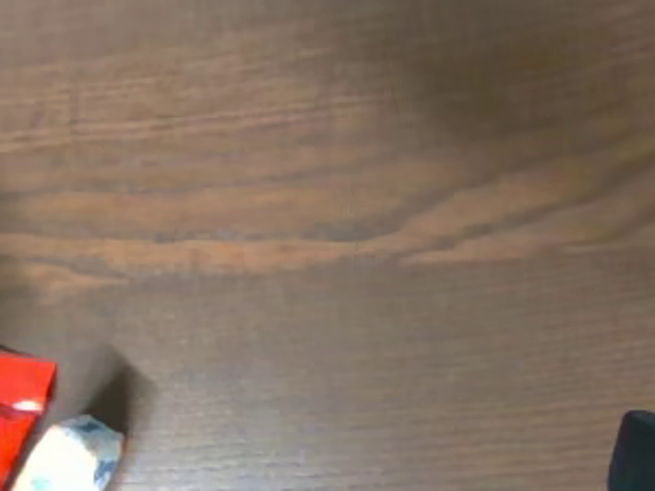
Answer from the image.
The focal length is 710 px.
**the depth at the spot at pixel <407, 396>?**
Roughly 34.5 cm.

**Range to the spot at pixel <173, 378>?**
Looks like 34.9 cm.

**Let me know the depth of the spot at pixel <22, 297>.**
35.8 cm, roughly.

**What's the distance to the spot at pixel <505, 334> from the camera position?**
Approximately 34.9 cm.

